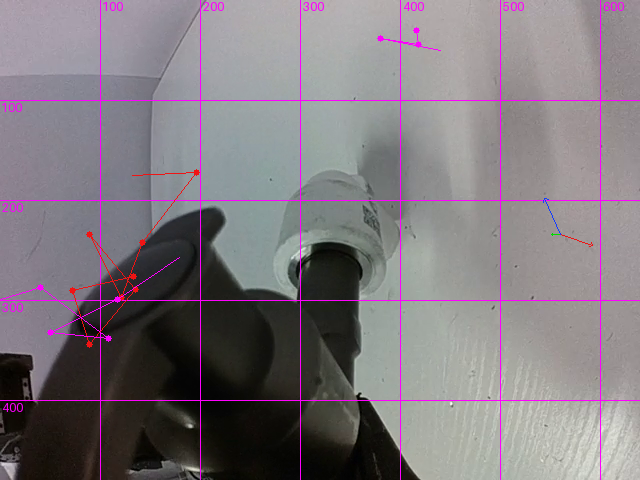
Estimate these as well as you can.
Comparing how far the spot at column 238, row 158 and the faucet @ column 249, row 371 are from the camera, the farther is the spot at column 238, row 158.
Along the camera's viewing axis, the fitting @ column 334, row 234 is 10.6 cm out.
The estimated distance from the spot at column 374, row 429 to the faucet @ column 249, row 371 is 4.9 cm.
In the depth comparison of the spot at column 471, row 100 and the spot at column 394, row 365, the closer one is the spot at column 471, row 100.
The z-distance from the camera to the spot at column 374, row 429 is 7.7 cm.
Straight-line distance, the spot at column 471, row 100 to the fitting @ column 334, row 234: 7.9 cm.
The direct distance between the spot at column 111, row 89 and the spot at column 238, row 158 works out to 60.8 cm.
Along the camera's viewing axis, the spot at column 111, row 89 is 65.8 cm out.
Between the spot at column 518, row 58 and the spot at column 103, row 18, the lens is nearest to the spot at column 518, row 58.
